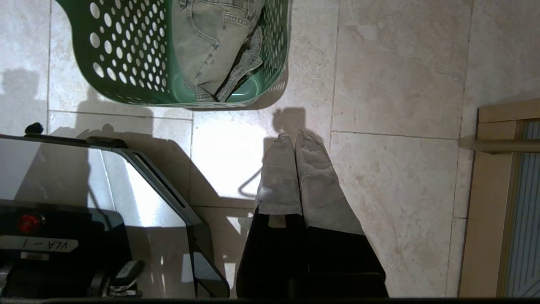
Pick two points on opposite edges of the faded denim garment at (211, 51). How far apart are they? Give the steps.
Real size ≈ 18.4 cm
Edges: (174, 51), (259, 51)
Size in the image = 259 - 174 = 85 px
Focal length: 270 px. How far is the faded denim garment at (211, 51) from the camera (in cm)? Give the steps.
Distance from the camera = focal length × real size / size in the image = 270 × 18.4 / 85 = 58.4 cm
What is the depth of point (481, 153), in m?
0.672
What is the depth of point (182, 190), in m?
0.660
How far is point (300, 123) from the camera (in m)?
0.669
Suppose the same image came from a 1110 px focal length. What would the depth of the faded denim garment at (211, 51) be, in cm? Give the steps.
Distance from the camera = focal length × real size / size in the image = 1110 × 18.4 / 85 = 240.3 cm
